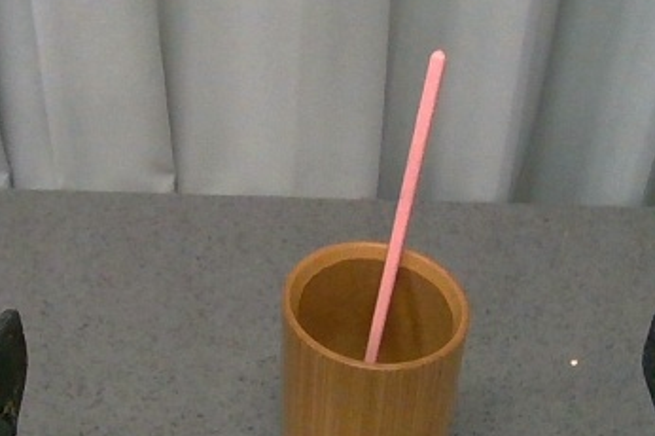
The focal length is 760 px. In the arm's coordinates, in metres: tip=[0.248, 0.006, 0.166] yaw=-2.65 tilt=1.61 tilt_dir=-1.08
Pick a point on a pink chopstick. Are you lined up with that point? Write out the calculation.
Pink chopstick: at (406, 209)
Going straight down, the gripper lands: below the image
Offset right in the image: about 0.056 m
Offset up in the image: about 0.222 m
Image right, in the arm's axes = (cos(yaw), sin(yaw)) = (cos(-2.65), sin(-2.65)) = (-0.882, -0.472)
Image up, in the arm's axes = (-sin(yaw), cos(yaw)) = (0.472, -0.882)
Move = offset right * image right + offset up * image up = 0.056 * (-0.882, -0.472) + 0.222 * (0.472, -0.882) = (0.055, -0.222) m
Goal = tip + move = (0.248, 0.006) + (0.055, -0.222) = (0.303, -0.216) m
Length of the move = sqrt(0.055^2 + (-0.222)^2) = 0.229 m
Lined up (within 0.02 m)? 0.229 >= 0.02, so no
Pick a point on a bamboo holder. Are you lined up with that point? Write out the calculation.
Bamboo holder: at (370, 435)
Going straight down, the gripper lands: below the image
Offset right in the image: about 0.032 m
Offset up in the image: about 0.149 m
Image right, in the arm's axes = (cos(yaw), sin(yaw)) = (cos(-2.65), sin(-2.65)) = (-0.882, -0.472)
Image up, in the arm's axes = (-sin(yaw), cos(yaw)) = (0.472, -0.882)
Move = offset right * image right + offset up * image up = 0.032 * (-0.882, -0.472) + 0.149 * (0.472, -0.882) = (0.042, -0.147) m
Goal = tip + move = (0.248, 0.006) + (0.042, -0.147) = (0.290, -0.141) m
Length of the move = sqrt(0.042^2 + (-0.147)^2) = 0.153 m
Lined up (within 0.02 m)? 0.153 >= 0.02, so no
